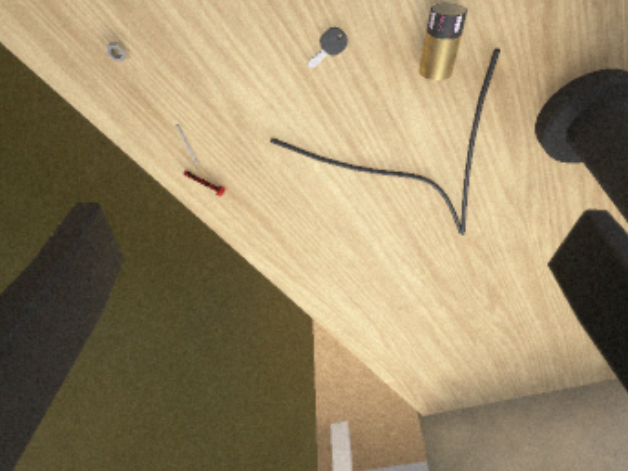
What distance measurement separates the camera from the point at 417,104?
1.178 feet

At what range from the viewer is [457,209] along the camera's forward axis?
46.5 centimetres

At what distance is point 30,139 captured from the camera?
24.72 inches

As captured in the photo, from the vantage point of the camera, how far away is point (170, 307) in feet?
2.60

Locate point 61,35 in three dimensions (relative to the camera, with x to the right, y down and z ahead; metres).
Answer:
(-0.196, -0.155, 0.300)

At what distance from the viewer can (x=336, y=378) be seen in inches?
104.77

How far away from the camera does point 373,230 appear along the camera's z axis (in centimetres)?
49.0

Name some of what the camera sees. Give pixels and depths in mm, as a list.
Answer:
- battery (442,41): 289 mm
- bolt (205,183): 413 mm
- key (329,44): 311 mm
- nut (121,48): 304 mm

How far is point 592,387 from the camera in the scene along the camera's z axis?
34.33 inches

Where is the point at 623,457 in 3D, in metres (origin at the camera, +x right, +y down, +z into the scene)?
(0.562, 0.398, 0.796)

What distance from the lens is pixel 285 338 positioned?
3.753ft
